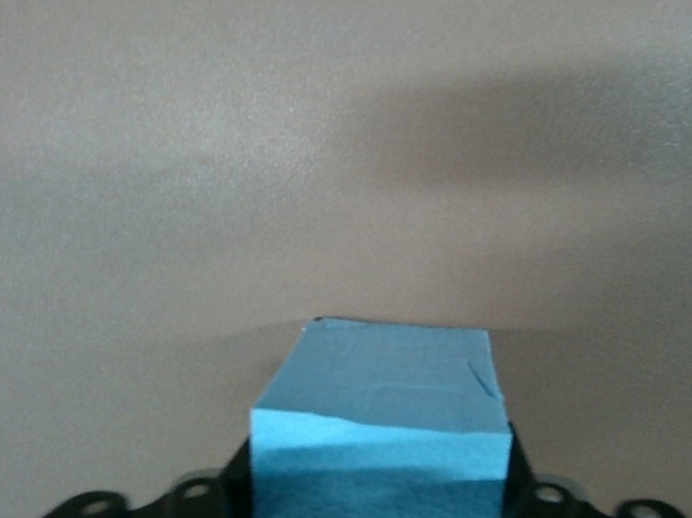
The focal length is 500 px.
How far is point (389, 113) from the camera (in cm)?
14.6
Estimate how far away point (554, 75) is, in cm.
14.2
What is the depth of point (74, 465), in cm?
18.0
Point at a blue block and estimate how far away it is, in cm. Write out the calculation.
Position in the image: (380, 435)
Edges: (252, 448), (510, 448)
Size in the image = 510 - 252 = 258 px
True size ≈ 5.9 cm
Depth = focal length · true size / size in the image = 500 · 5.9 / 258 = 11.4 cm
